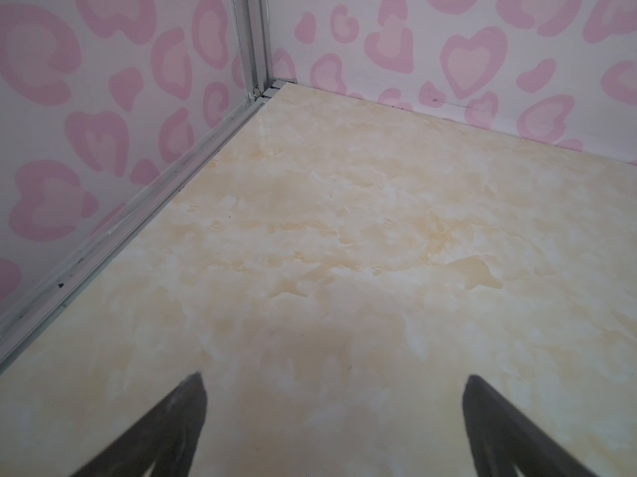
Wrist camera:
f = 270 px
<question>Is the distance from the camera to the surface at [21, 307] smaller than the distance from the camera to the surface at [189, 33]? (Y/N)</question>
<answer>Y</answer>
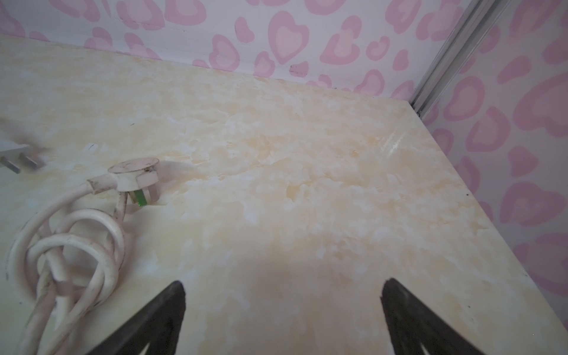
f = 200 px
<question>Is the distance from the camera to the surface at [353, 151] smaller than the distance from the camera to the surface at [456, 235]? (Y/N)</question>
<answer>N</answer>
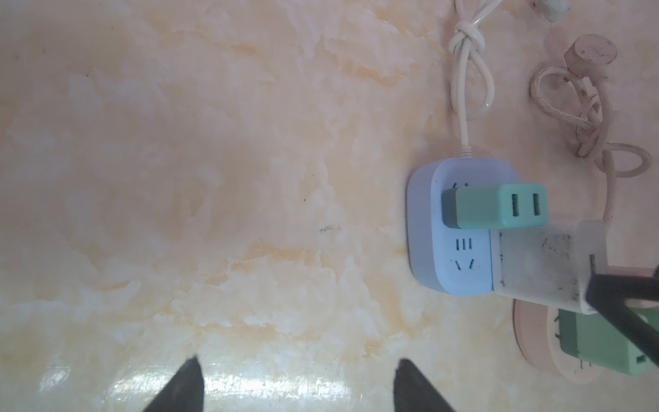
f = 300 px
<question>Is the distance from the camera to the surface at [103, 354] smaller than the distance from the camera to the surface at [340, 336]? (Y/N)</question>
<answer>Y</answer>
